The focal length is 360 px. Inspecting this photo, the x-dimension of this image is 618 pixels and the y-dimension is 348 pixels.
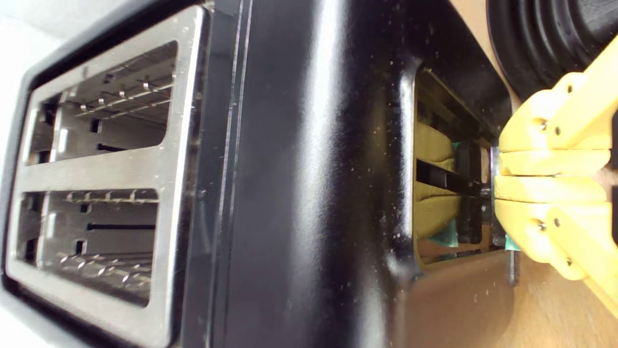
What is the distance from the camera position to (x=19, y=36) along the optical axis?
48.2 cm

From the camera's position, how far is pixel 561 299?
0.937 ft

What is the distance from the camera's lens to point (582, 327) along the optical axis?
274 mm

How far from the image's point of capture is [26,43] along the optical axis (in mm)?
491

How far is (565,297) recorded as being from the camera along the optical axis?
28.4 centimetres
